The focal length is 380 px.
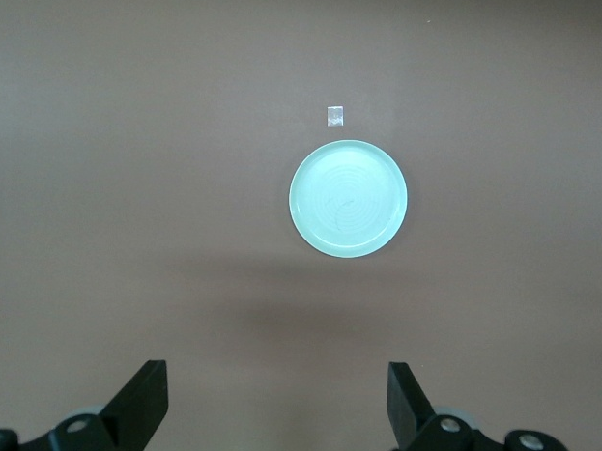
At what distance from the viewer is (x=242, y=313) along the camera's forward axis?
63.6 cm

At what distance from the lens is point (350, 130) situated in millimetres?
590

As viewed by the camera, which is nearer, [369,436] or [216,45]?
[216,45]

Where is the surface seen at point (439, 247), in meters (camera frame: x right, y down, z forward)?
(0.226, 0.036, 0.609)

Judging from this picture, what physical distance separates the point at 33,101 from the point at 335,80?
486 mm

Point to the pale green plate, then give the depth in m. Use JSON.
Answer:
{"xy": [348, 199], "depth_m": 0.602}

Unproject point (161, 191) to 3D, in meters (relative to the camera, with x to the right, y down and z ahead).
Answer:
(-0.228, -0.055, 0.613)

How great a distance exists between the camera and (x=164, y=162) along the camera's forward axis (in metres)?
0.607

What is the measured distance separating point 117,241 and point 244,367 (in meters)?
0.305

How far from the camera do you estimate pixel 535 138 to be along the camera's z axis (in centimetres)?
58.0

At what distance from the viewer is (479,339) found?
0.626 meters

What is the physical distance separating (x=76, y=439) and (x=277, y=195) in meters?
0.520

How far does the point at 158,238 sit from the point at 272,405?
35.1 centimetres

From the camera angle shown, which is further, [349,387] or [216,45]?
[349,387]

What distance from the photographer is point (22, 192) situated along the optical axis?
62.2cm

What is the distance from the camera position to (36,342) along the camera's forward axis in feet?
2.154

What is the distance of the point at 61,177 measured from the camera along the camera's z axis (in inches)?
24.27
